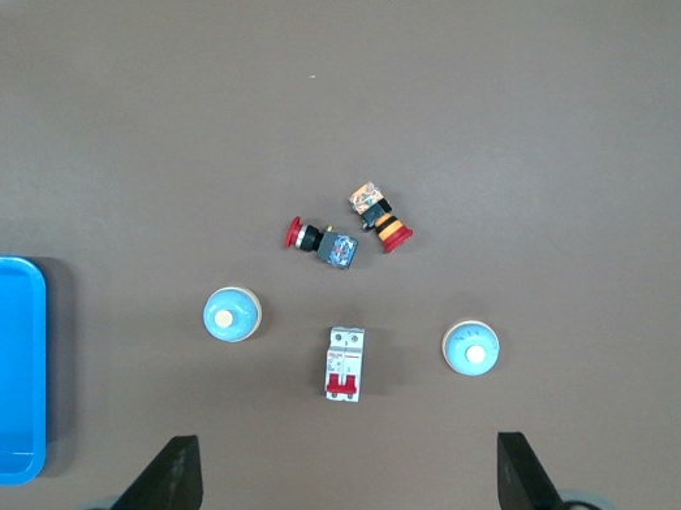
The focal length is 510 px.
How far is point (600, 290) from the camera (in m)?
0.588
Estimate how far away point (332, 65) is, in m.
0.578
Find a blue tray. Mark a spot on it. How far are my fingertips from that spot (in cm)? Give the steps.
Where the fingertips would meet: pixel (348, 442), depth ≈ 16.4 cm
Blue tray: pixel (4, 289), depth ≈ 58.8 cm
Ahead = object depth − fingertip depth = 58.8 − 16.4 = 42.4 cm
Right of the fingertips ≈ -43.4 cm
Down from the fingertips ≈ -2.4 cm
Total distance = √(ahead² + right² + down²) = √(42.4² + (-43.4)² + (-2.4)²) = 60.7 cm
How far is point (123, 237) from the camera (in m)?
0.588
